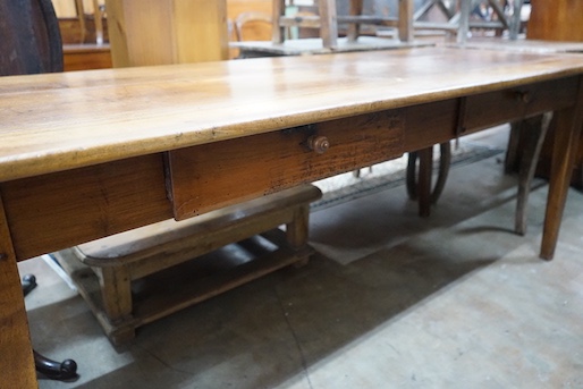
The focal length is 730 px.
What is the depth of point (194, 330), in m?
2.07
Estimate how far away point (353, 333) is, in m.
2.06
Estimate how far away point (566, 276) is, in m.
2.37
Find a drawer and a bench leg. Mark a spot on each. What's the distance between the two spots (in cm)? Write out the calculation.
Drawer: pixel (277, 160), depth ≈ 148.7 cm
Bench leg: pixel (117, 302), depth ≈ 196.2 cm
Difference in the image plane ≈ 56.5 cm
Depth difference = 196.2 − 148.7 = 47.5 cm
Straight-line distance = √(difference in the image plane² + depth difference²) = √(56.5² + 47.5²) = 73.8 cm
